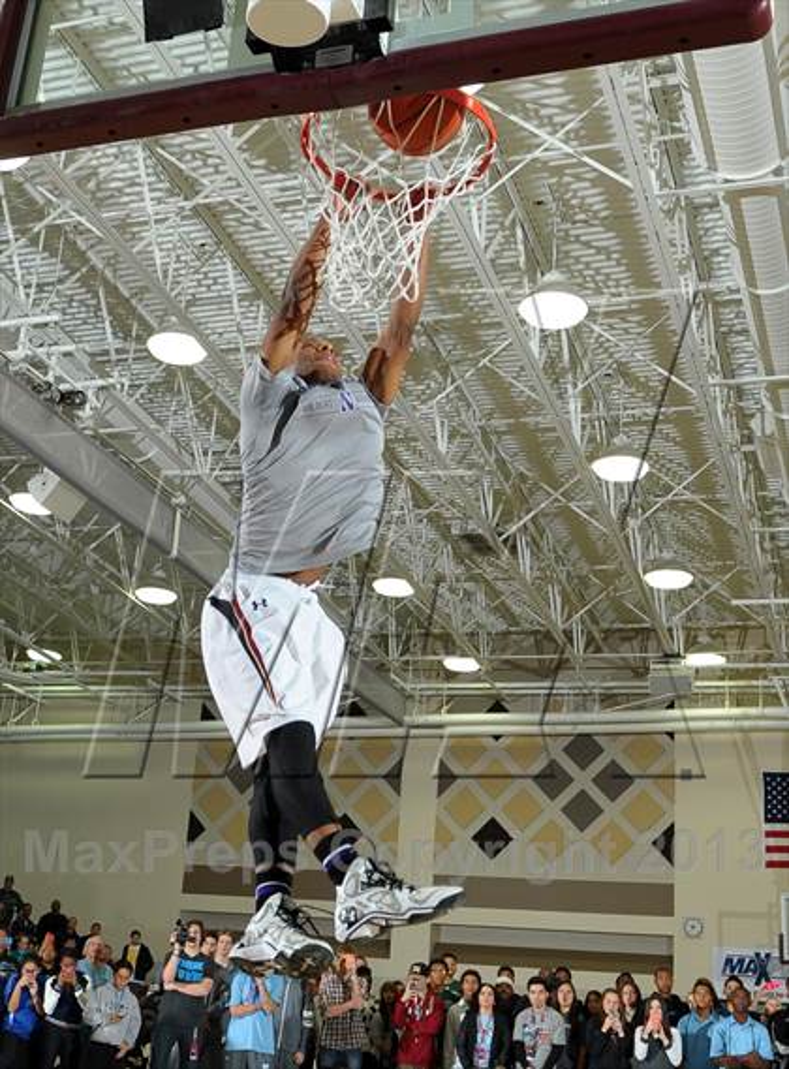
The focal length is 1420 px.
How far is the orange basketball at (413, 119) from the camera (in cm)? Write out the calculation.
Endpoints: (368, 110), (470, 98)
Physical size: about 30.1 cm
Size in pixels = sqrt((470 - 368)^2 + (110 - 98)^2) = 103 px
Distance from the camera = focal length * physical size / size in pixels = 1420 * 30.1 / 103 = 415.0 cm
